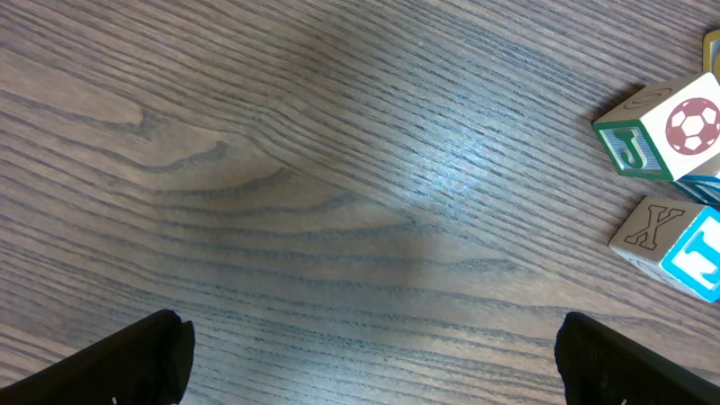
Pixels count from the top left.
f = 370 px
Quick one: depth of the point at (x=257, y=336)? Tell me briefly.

Depth: 17.7cm.

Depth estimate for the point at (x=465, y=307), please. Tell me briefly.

Close to 17.7cm.

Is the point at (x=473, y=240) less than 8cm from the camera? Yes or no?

no

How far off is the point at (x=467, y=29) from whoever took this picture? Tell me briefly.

Roughly 15.9cm.

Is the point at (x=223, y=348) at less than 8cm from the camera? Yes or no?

no

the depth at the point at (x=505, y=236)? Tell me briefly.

I'd estimate 17.2cm.

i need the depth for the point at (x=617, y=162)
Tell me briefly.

The camera is 16.4cm from the point at (x=617, y=162).

